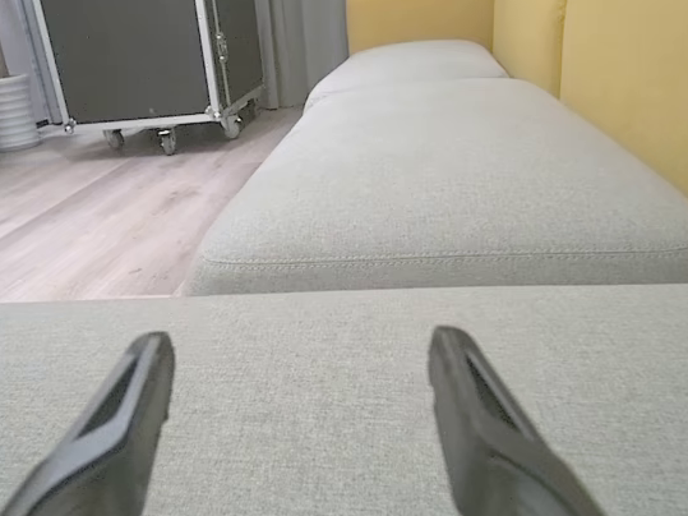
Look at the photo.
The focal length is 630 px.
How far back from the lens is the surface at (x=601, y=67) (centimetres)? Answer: about 120.5 cm
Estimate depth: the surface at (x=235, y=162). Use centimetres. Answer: about 255.2 cm
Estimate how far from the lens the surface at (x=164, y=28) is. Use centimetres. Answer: about 257.2 cm
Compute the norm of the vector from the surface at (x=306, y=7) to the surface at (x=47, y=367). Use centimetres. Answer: about 352.6 cm
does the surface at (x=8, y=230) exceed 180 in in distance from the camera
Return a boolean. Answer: false
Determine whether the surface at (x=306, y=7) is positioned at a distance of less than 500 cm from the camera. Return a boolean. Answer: true
